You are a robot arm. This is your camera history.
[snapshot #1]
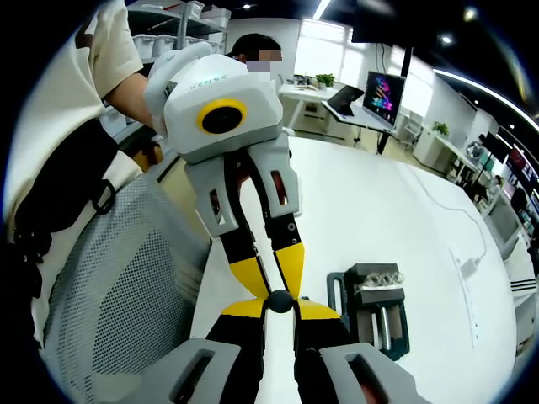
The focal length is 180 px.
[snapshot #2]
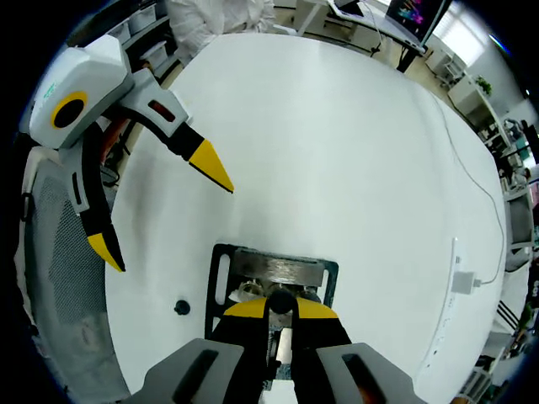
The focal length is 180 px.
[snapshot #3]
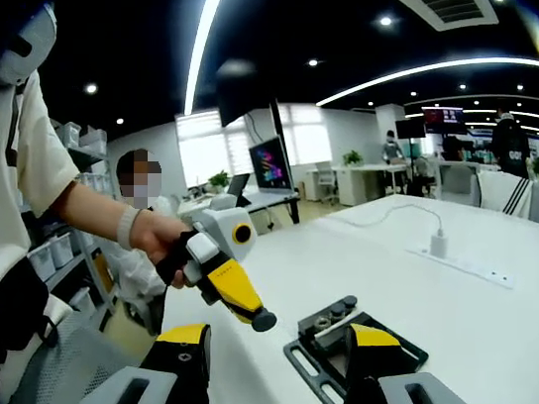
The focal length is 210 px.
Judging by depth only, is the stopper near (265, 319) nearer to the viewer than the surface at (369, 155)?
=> yep
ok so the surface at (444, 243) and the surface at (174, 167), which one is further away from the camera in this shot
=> surface at (174, 167)
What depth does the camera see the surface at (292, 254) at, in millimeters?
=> 553
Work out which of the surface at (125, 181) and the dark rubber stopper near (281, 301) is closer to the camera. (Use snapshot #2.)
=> dark rubber stopper near (281, 301)
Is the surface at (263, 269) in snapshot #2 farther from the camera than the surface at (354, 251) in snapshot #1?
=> nope
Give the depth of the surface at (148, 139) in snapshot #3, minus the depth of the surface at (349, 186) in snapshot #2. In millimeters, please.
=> 3628
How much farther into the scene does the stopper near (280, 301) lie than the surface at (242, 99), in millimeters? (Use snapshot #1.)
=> 42
